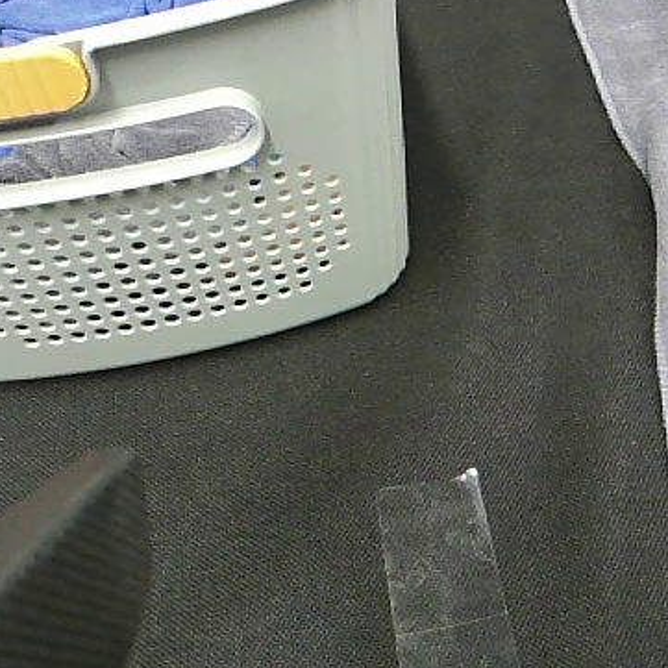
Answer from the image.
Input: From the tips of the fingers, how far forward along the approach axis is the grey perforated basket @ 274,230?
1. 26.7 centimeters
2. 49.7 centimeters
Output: 1
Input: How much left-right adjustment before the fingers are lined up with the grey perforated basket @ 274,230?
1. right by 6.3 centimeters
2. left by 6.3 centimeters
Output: 2
